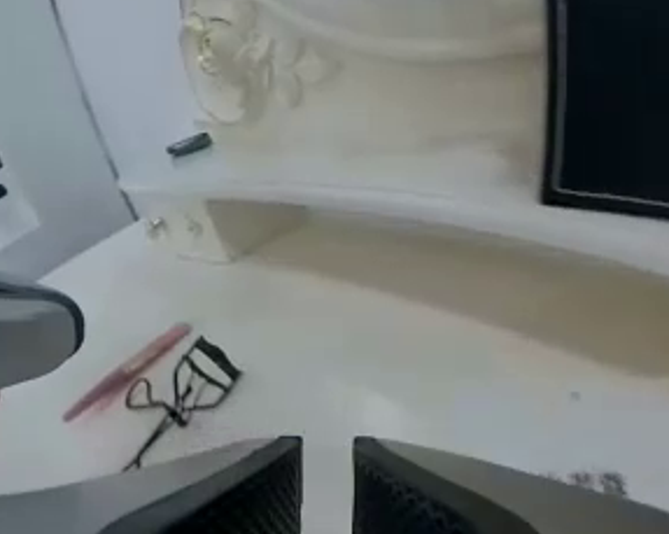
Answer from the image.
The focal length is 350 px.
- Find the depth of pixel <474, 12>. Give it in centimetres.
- I'd say 16.6cm.
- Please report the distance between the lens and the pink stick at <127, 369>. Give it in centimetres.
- 22.4cm, roughly.
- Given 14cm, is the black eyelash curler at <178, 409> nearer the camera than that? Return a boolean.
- false
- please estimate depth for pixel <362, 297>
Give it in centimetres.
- The camera is 24.3cm from pixel <362, 297>.
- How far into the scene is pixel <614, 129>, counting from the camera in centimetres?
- Roughly 8.6cm.
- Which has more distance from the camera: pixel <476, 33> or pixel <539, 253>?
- The more distant is pixel <539, 253>.
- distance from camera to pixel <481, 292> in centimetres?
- Close to 21.9cm.
